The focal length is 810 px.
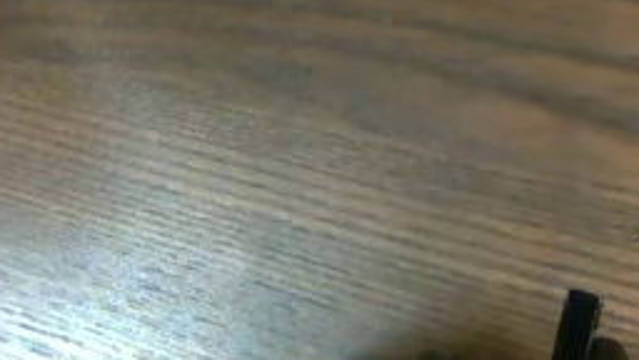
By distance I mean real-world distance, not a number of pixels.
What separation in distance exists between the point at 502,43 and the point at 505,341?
0.050 metres

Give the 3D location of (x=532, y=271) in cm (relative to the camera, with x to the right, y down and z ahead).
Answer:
(3.5, 1.5, 13.1)

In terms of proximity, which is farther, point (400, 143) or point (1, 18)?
point (1, 18)

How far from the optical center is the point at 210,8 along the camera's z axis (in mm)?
156

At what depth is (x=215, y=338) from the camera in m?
0.166

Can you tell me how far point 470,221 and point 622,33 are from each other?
40mm

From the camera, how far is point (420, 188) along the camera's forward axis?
0.139 m

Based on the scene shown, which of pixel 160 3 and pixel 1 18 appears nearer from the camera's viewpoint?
pixel 160 3

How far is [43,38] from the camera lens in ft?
0.582

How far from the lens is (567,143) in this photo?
0.125 metres

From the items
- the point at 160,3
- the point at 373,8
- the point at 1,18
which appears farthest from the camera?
the point at 1,18

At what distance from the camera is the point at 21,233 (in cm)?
18.8

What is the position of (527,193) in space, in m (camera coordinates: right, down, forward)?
(0.034, 0.002, 0.130)

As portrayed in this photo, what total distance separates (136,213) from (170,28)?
3.8 cm

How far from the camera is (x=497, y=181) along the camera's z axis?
0.132m

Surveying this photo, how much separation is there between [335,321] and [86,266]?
0.191ft

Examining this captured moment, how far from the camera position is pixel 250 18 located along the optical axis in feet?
0.497

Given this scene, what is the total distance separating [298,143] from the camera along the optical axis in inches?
5.91

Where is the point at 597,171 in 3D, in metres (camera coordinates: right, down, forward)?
(0.044, -0.001, 0.123)

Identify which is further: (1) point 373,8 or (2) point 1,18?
(2) point 1,18

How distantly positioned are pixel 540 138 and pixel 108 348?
102mm

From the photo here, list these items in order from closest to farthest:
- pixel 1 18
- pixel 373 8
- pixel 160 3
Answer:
1. pixel 373 8
2. pixel 160 3
3. pixel 1 18

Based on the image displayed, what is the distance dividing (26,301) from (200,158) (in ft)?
0.186
